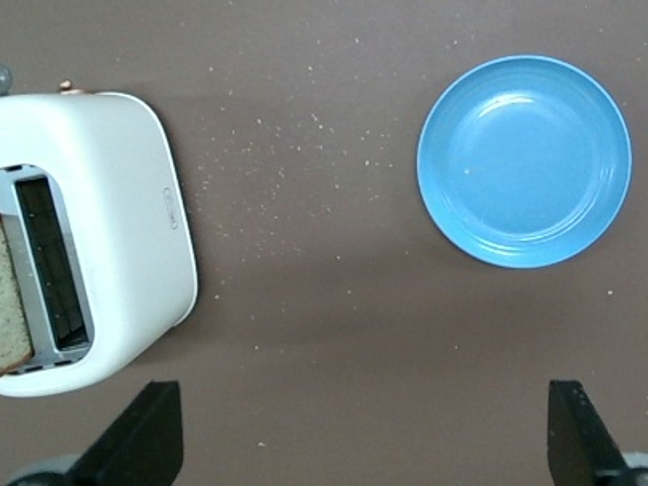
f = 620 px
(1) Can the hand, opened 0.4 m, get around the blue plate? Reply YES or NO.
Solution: YES
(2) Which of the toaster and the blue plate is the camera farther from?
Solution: The blue plate
